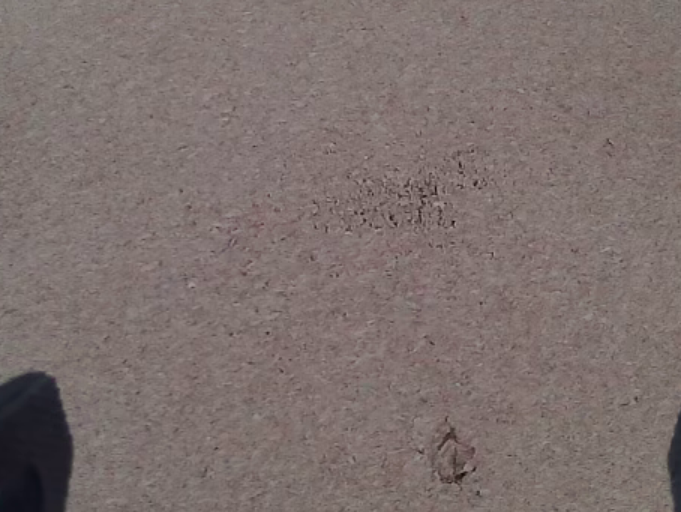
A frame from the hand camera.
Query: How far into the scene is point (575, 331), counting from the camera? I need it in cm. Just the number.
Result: 21.7
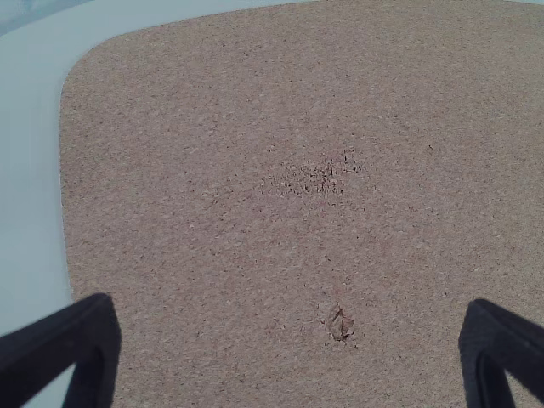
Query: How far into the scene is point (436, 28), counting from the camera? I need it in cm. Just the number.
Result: 26.8
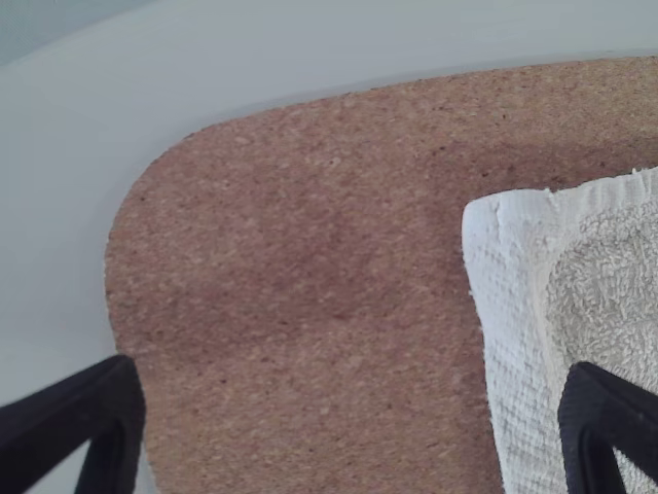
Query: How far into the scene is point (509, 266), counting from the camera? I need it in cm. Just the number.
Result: 12.6
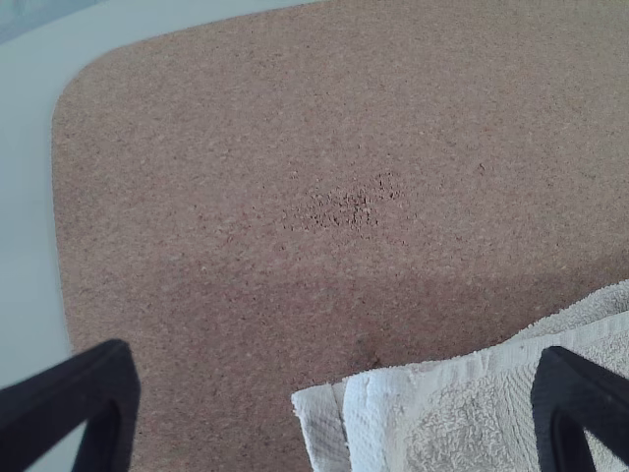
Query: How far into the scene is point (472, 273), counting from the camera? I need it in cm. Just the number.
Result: 21.8
